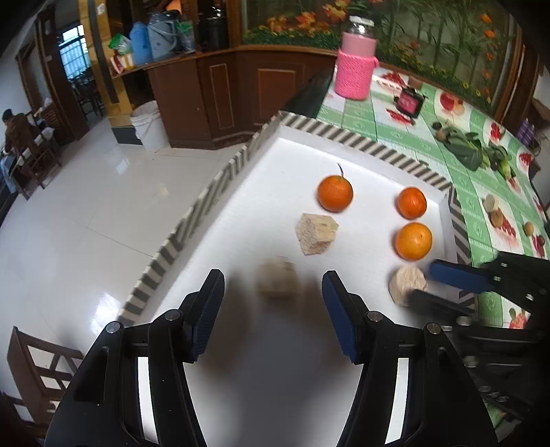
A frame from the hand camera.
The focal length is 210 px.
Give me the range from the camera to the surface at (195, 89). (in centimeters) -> 105.3 cm from the camera.
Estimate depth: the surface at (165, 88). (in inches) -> Depth: 41.7 in.
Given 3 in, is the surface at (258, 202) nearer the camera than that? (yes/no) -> No
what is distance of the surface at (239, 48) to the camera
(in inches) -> That's 35.9 in.
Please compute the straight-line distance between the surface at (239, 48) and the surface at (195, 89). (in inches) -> ~14.5 in
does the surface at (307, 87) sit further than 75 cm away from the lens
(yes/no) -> No
